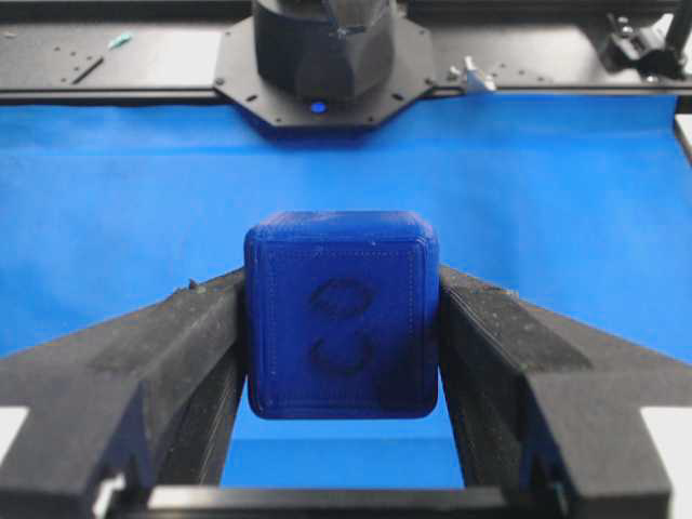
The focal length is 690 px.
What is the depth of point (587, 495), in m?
0.076
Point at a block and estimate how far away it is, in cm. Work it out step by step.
Position in the image: (341, 315)
Opposite edges: (246, 316), (436, 314)
Size in pixels = √((436 − 246)² + (316 − 314)²) = 190 px
Actual size ≈ 3.6 cm
Depth = focal length × actual size ÷ size in pixels = 690 × 3.6 ÷ 190 = 13.1 cm
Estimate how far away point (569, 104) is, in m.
0.598
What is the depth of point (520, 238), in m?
0.533
